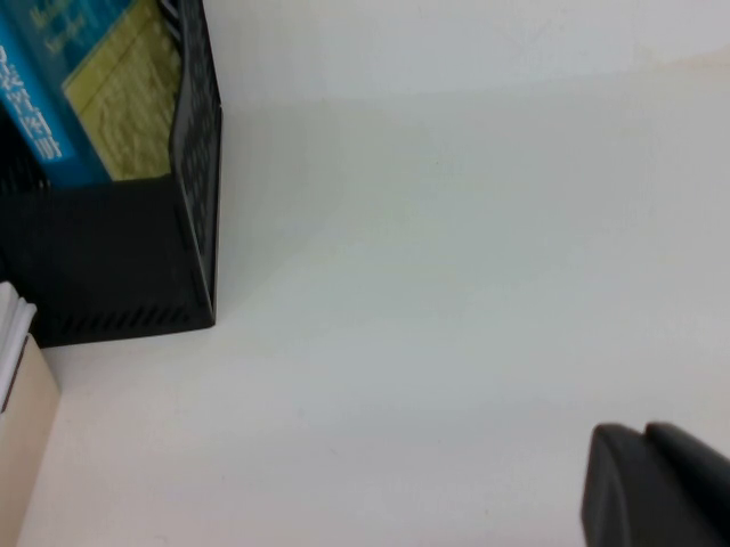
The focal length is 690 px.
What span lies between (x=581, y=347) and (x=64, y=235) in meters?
0.246

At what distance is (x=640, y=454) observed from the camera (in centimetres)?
10.2

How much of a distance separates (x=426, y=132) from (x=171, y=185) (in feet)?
0.808

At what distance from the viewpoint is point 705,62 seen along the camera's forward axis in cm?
56.1

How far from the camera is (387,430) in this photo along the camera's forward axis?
30.7 centimetres

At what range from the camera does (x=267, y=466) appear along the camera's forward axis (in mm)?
295

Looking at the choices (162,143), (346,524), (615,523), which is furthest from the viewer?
(162,143)

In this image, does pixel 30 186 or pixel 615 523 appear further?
pixel 30 186

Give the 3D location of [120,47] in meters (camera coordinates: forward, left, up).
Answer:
(0.385, 0.134, 0.133)

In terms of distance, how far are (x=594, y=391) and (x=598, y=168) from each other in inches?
7.55

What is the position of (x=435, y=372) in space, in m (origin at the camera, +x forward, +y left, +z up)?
(0.331, -0.035, -0.040)

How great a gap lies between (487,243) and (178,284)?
176mm

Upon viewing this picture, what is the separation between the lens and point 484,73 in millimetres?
551

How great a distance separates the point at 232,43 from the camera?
0.520 meters

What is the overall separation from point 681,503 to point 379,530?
200 millimetres

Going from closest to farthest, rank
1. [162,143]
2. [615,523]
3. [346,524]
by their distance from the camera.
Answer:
[615,523] → [346,524] → [162,143]

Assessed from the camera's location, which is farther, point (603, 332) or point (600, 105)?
point (600, 105)

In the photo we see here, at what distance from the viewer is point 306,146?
19.35 inches

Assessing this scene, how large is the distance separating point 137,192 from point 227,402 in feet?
0.338

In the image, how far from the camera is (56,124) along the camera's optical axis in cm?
29.5

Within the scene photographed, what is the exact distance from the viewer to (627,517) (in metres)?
0.090

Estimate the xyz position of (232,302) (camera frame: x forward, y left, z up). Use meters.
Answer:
(0.373, 0.070, -0.008)

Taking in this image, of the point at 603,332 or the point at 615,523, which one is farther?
the point at 603,332
